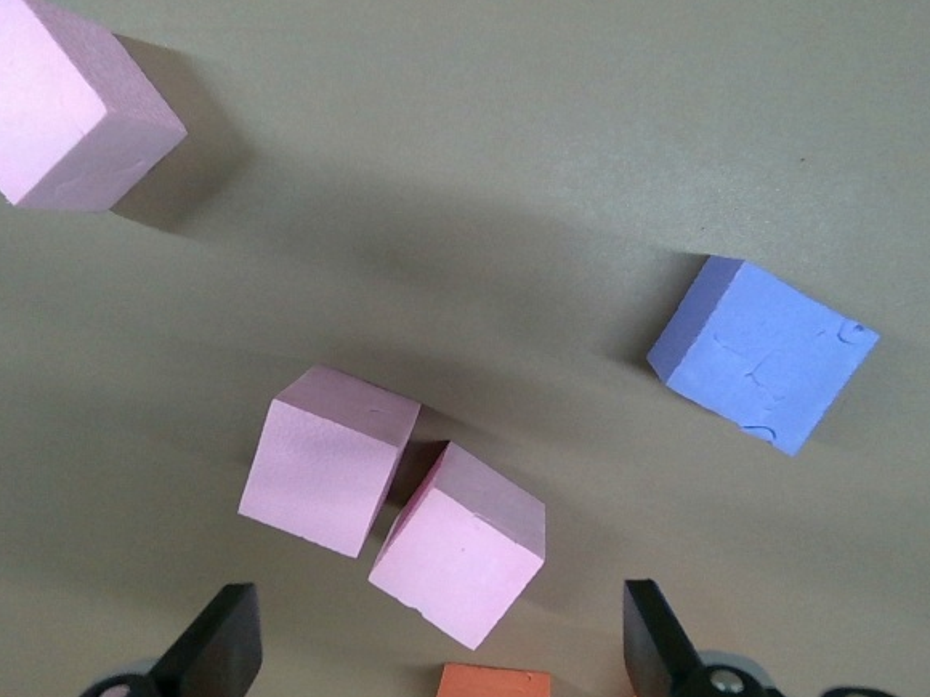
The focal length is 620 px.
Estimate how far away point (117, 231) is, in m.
0.33
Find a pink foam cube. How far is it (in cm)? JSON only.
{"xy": [464, 550], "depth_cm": 28.0}
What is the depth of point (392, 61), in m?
0.29
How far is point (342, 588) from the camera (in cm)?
35.9
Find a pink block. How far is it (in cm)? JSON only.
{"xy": [339, 430], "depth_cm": 27.0}
